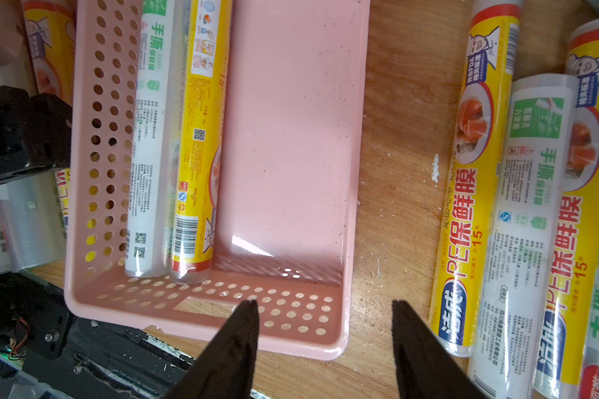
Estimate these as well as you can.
**Give the straight-line distance between the pink basket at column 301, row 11 and the tool tip.**
286 millimeters

